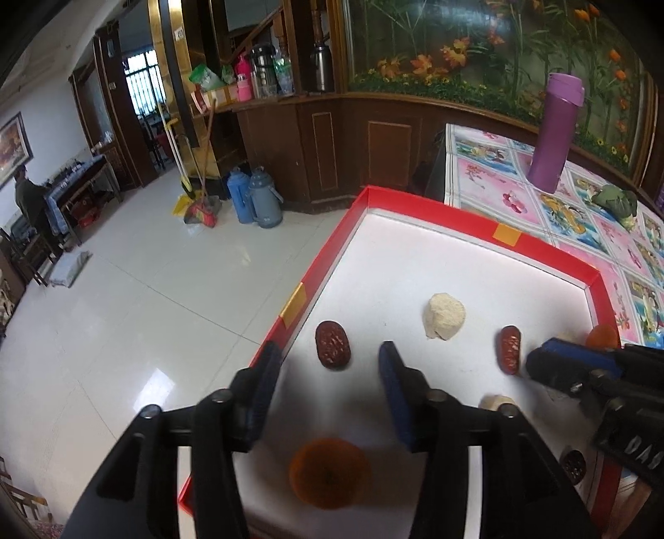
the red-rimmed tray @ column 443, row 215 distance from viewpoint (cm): 20
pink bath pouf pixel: not in the image
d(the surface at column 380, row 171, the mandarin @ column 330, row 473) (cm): 141
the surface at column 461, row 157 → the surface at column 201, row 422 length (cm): 44
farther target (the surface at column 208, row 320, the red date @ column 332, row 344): surface at column 208, row 320
